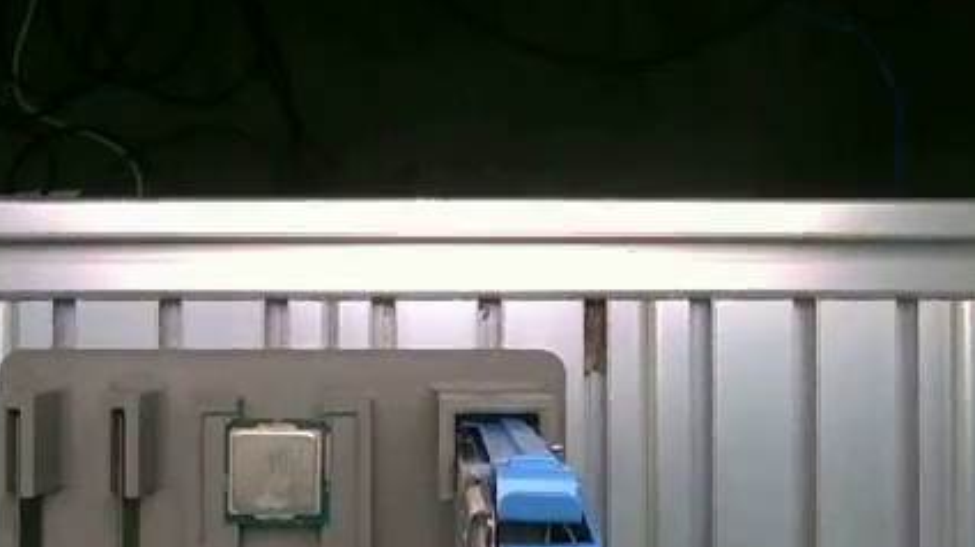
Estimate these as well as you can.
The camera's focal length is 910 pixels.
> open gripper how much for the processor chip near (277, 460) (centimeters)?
3.4 cm.
